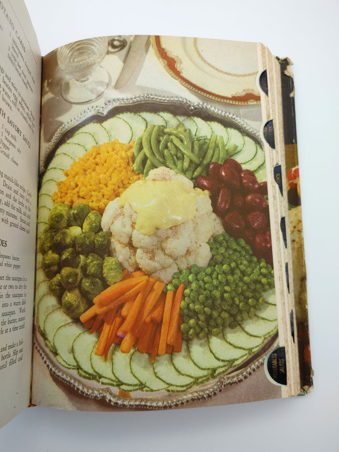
Tell me how wide the book page located at (99, 182) is. -> 13.6 cm
How long is the book page located at (99, 182), measured along its longest visible side? -> 21.0 cm
How far away from the viewer does the book page located at (99, 182) sit? -> 24.4 cm
